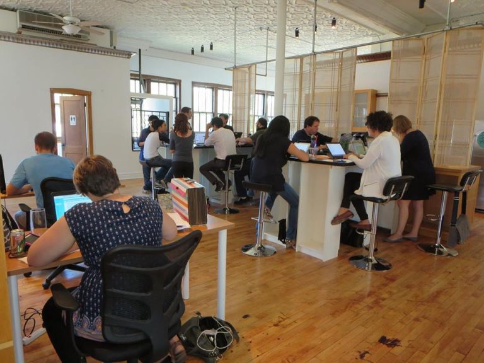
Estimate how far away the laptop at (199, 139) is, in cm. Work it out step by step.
Edge pixels: (199, 131), (199, 145)
Actual size ≈ 28.5 cm
Size in pixels = 145 - 131 = 14 px
Focal length ≈ 350 px
Depth = focal length · actual size / size in pixels = 350 · 28.5 / 14 = 712.5 cm
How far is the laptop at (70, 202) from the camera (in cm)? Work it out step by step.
Edge pixels: (55, 218), (90, 199)
Actual size ≈ 24.5 cm
Size in pixels = √((90 - 55)² + (218 - 199)²) = 40 px
Depth = focal length · actual size / size in pixels = 350 · 24.5 / 40 = 214.4 cm
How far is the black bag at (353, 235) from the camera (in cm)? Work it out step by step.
Edge pixels: (351, 220), (352, 246)
Actual size ≈ 31.6 cm
Size in pixels = √((352 - 351)² + (246 - 220)²) = 26 px
Depth = focal length · actual size / size in pixels = 350 · 31.6 / 26 = 425.4 cm
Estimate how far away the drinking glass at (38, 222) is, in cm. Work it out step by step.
Edge pixels: (37, 208), (39, 236)
Actual size ≈ 15.8 cm
Size in pixels = √((39 - 37)² + (236 - 208)²) = 28 px
Depth = focal length · actual size / size in pixels = 350 · 15.8 / 28 = 197.5 cm
